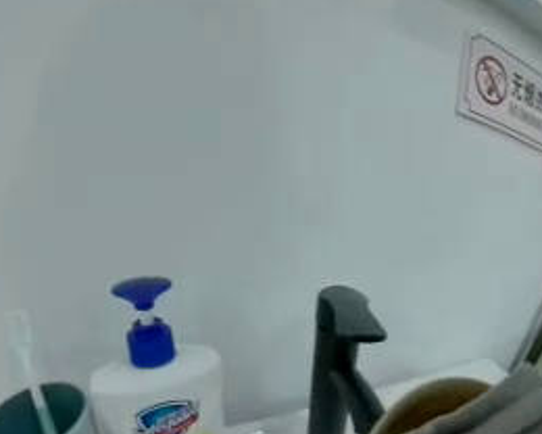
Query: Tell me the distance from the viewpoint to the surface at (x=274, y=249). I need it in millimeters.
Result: Approx. 326mm.
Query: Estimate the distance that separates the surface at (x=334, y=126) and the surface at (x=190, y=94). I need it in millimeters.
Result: Approx. 138mm.
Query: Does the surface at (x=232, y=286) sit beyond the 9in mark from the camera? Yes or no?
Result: Yes.
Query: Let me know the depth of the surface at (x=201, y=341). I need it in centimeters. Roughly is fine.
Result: Approx. 31cm.
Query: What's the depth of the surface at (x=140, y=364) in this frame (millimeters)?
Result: Approx. 193mm.
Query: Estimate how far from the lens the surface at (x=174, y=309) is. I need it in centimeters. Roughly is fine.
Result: Approx. 31cm.
